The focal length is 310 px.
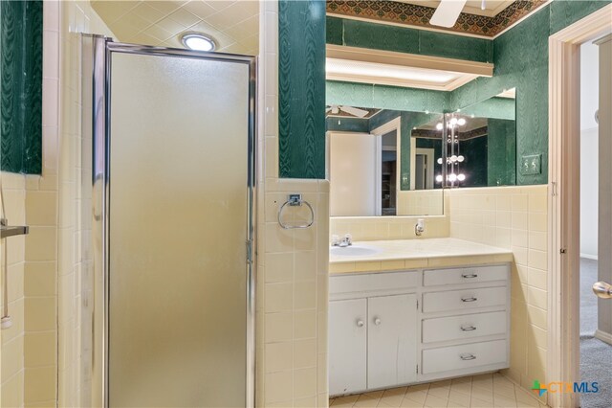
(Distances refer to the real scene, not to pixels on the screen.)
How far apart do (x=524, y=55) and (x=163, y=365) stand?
2807 millimetres

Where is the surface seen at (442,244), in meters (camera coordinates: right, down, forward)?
(1.03, 0.31, 2.32)

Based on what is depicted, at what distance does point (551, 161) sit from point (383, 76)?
125 centimetres

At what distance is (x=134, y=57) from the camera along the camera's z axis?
132 cm

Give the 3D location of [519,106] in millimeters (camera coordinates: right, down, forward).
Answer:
(1452, -660, 2092)

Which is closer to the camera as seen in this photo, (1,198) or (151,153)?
(1,198)

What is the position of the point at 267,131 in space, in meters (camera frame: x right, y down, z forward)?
(-0.17, -0.32, 1.36)

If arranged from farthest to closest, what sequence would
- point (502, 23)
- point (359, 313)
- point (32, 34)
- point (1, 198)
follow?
point (502, 23) > point (359, 313) > point (32, 34) > point (1, 198)

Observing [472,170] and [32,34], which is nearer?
[32,34]

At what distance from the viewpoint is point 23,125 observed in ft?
3.71

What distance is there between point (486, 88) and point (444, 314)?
67.9 inches

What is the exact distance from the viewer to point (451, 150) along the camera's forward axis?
2.61 metres

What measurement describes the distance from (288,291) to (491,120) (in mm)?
2039

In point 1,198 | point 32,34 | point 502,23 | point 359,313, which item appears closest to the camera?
point 1,198

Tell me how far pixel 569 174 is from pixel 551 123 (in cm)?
32

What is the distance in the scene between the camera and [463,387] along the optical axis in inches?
79.1

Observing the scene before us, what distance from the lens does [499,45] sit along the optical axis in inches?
90.4

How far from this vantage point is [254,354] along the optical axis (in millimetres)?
1402

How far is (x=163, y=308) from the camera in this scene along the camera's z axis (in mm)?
1372

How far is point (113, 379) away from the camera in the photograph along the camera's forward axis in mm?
1343

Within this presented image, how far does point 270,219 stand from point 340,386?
1.13 metres

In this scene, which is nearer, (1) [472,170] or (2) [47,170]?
(2) [47,170]

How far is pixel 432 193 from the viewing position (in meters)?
2.61
